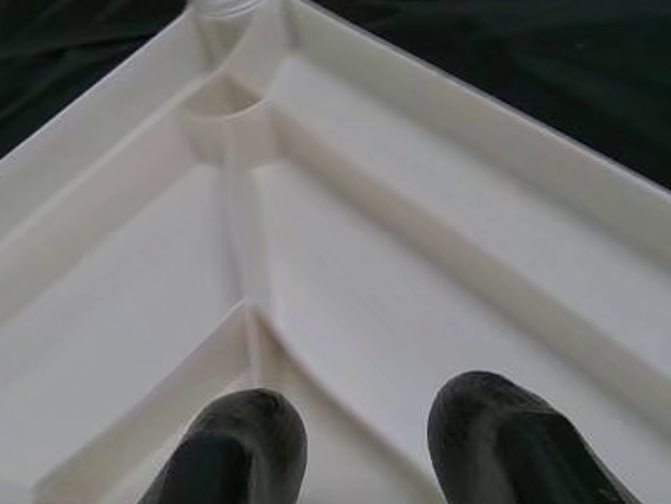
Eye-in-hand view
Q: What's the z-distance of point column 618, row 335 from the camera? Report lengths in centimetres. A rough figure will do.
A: approximately 14 centimetres
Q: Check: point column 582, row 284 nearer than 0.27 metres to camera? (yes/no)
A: yes
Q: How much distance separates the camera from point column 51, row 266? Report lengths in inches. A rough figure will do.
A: approximately 8 inches
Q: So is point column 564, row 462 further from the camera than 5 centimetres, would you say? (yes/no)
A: yes
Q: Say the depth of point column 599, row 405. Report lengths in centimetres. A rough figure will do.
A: approximately 14 centimetres
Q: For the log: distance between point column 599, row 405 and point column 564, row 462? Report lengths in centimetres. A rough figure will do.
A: approximately 8 centimetres
